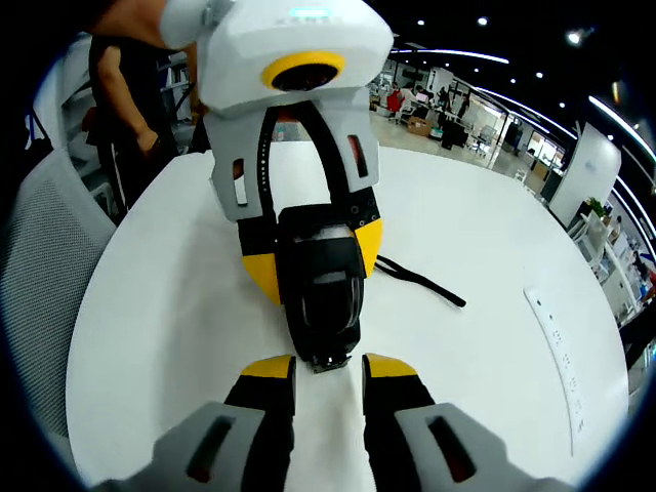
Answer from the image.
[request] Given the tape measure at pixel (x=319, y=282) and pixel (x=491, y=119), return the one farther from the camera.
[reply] pixel (x=491, y=119)
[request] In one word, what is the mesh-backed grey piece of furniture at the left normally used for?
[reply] Sitting
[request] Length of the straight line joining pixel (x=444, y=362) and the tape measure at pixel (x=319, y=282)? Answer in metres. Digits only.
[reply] 0.13
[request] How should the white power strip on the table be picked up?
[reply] Grip it across its narrow width and lift it gently, keeping clear of the sockets.
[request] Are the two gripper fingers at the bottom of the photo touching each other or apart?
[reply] Slightly apart
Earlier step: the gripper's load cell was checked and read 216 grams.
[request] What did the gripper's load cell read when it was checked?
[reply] 216 grams
